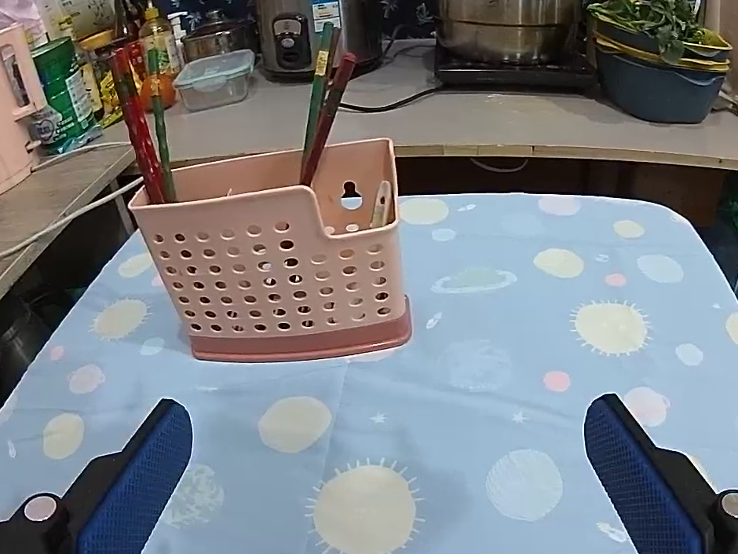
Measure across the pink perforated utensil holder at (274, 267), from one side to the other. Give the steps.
Real size ≈ 15.9 cm
Edges: (258, 154), (286, 360)
Size in the image = √((286 - 258)² + (360 - 154)²) = 208 px
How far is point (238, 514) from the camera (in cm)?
26.8
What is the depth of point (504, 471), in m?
0.28
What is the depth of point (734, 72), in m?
0.82
